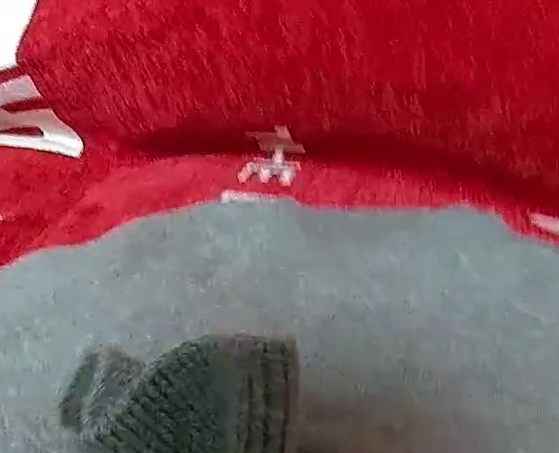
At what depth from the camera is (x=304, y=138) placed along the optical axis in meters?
0.322

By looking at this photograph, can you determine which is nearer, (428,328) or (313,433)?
(313,433)

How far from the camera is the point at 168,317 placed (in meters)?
0.185

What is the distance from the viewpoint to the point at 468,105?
258 mm

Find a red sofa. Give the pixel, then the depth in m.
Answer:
(425, 8), 0.242 m

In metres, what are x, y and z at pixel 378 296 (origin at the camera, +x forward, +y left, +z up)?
(0.199, -0.038, -0.026)

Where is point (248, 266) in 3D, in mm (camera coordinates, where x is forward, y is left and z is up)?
(213, 12, -16)

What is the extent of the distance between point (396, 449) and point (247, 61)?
0.726ft

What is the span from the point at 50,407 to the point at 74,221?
0.166 meters

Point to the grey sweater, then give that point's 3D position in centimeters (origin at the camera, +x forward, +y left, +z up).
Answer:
[556, 436], at (14.4, -9.2, -6.1)

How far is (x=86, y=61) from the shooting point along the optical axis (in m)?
0.325

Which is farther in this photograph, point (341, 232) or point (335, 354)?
point (341, 232)

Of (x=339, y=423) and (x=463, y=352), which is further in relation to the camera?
(x=463, y=352)

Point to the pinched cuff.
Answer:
(203, 428)

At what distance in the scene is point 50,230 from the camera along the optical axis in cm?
29.4

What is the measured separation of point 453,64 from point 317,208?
103 millimetres

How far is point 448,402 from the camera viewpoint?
0.155 metres

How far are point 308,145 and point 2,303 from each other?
201 mm

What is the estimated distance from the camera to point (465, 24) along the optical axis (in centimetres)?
23.9

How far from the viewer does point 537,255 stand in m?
0.237
